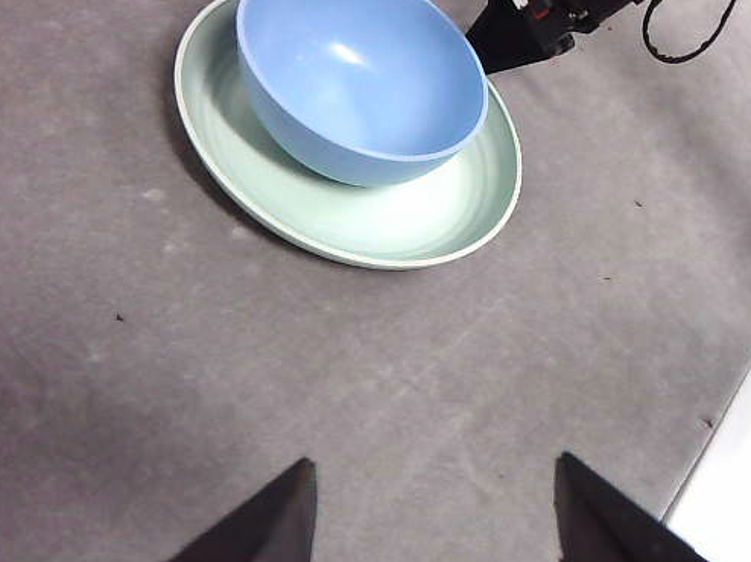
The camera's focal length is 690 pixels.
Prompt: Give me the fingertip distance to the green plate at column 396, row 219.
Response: 10.9 inches

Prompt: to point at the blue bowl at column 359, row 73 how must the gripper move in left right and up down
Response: left: 1.9 inches and up: 2.3 inches

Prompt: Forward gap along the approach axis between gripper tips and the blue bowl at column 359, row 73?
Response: 13.4 inches

